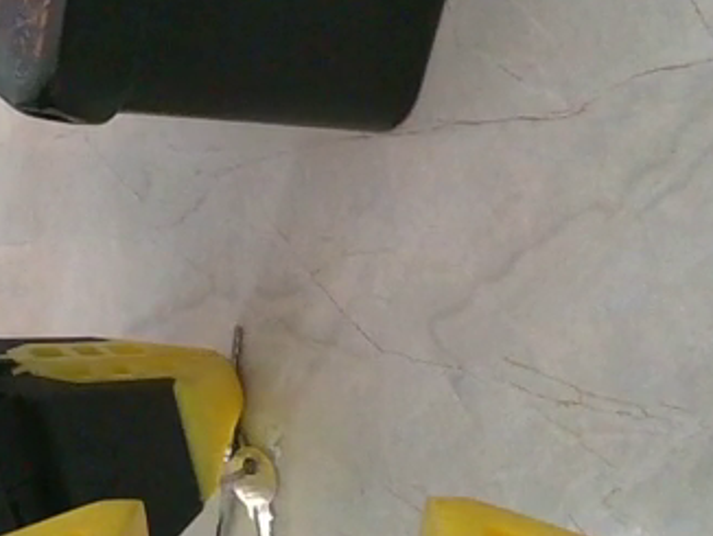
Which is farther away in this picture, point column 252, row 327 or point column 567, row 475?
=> point column 252, row 327
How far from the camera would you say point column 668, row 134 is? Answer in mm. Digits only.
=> 149
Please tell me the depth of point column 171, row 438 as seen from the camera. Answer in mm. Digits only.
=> 209
